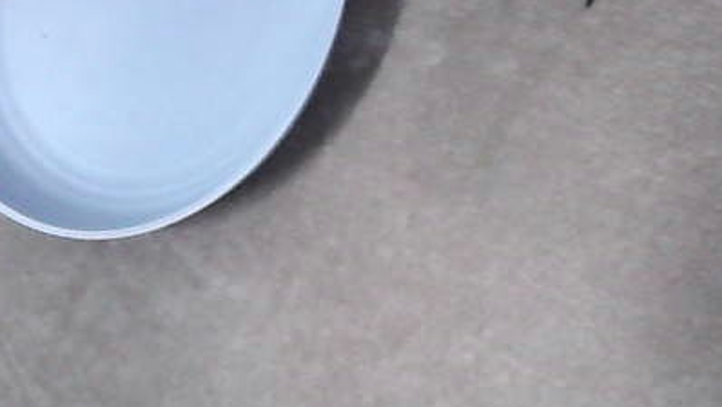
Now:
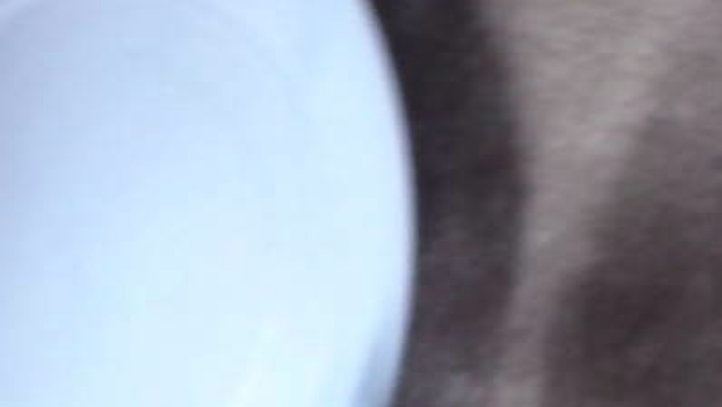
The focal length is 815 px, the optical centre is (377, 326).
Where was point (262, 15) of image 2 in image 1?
out of view
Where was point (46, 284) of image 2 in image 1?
[119, 8]
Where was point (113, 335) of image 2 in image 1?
[165, 33]
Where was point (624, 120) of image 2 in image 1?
out of view
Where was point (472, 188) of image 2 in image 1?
out of view
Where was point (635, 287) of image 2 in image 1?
out of view
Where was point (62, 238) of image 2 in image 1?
out of view
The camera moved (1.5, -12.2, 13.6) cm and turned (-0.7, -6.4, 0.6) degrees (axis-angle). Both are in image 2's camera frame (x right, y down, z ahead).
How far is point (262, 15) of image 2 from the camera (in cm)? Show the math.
Same point in image 1: out of view, so can't triangulate
Estimated depth ≈ 17.8 cm
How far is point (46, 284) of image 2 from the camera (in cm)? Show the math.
Same point in image 1: (119, 8)
Lens distortion: small
Corrected for the turn = (119, 8) rotated by (0.7, 6.4, -0.6) degrees = (212, 8)
Disparity in y = 8 − 284 = -276 px
Pixels from centre = 8 − 326 = -318 px
Depth = (focal length × move down − pixels from centre × move ahead) / disparity = (815 × (-12.2) − (-318) × 13.6) / (-276) = (-9943 − (-4324.8)) / (-276) = -5618.2 / (-276) = 20.4 cm
